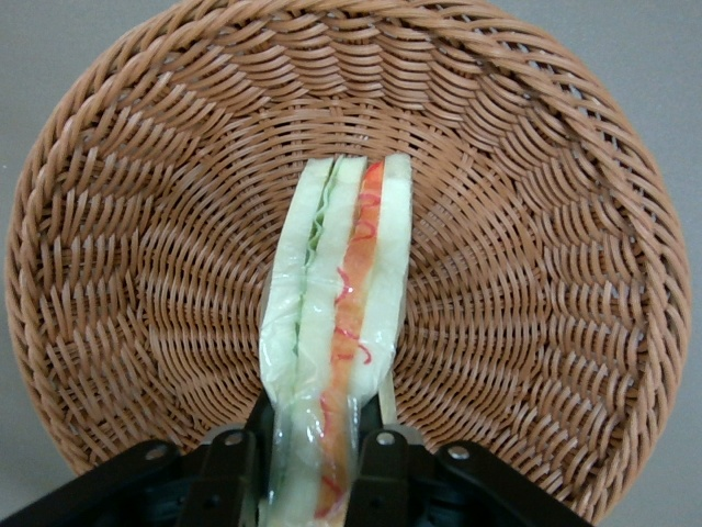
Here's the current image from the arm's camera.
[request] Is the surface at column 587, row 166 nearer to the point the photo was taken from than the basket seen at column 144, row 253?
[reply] Yes.
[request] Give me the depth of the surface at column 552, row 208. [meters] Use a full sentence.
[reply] Measured from the camera, the surface at column 552, row 208 is 0.192 m away.
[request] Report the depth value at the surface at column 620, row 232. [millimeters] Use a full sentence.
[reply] Seen from the camera, the surface at column 620, row 232 lies at a depth of 166 mm.
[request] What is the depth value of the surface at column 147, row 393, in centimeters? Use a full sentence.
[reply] Relative to the camera, the surface at column 147, row 393 sits at a depth of 23.7 cm.
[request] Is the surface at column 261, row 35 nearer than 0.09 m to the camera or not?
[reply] No.
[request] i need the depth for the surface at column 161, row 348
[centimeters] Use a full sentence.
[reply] The estimated depth of the surface at column 161, row 348 from the camera is 24.0 cm.
